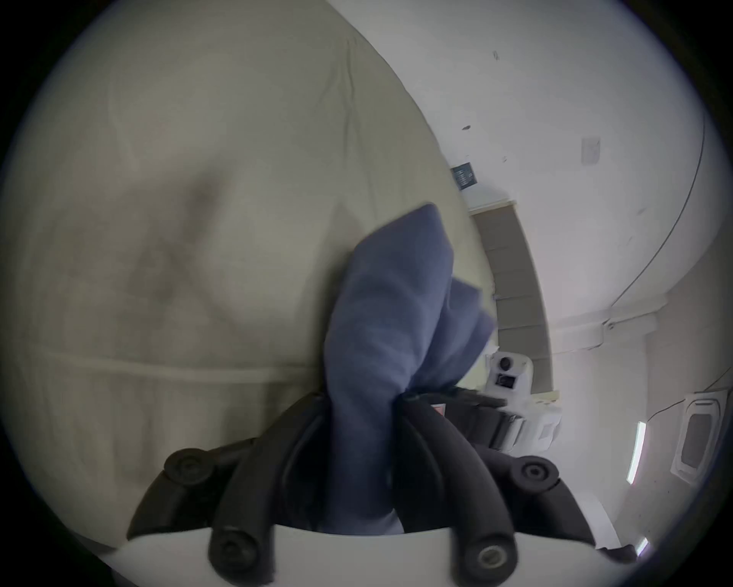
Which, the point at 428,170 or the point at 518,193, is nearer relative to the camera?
the point at 428,170

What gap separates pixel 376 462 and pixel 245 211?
0.124 meters

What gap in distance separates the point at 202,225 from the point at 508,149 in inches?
54.21

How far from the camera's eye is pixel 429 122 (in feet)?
2.669

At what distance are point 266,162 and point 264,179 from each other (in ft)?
0.040

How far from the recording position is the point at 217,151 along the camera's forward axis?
0.071m

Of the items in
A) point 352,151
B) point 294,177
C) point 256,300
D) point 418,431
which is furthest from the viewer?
point 352,151

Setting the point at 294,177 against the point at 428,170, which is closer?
the point at 294,177

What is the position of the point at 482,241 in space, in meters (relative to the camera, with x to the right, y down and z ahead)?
(0.685, -0.315, 1.146)

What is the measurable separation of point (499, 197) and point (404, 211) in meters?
1.357

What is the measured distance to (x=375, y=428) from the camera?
3.07 inches

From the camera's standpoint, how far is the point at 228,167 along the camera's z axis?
77mm

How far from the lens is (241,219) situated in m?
0.083

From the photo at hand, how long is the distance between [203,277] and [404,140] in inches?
15.59

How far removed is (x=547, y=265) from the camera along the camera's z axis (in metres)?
1.685

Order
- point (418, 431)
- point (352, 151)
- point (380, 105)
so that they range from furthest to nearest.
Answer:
point (380, 105) > point (352, 151) > point (418, 431)

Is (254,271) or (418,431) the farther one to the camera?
(254,271)

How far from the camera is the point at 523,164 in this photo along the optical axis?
0.898m

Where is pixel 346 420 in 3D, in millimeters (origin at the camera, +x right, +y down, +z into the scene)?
(-9, 52, 79)

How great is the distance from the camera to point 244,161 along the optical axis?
3.31 inches

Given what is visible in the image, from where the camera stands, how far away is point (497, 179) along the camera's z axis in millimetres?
1046

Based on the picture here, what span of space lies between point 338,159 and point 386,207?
0.231 feet

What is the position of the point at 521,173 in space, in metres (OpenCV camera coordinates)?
(0.934, -0.731, 0.953)
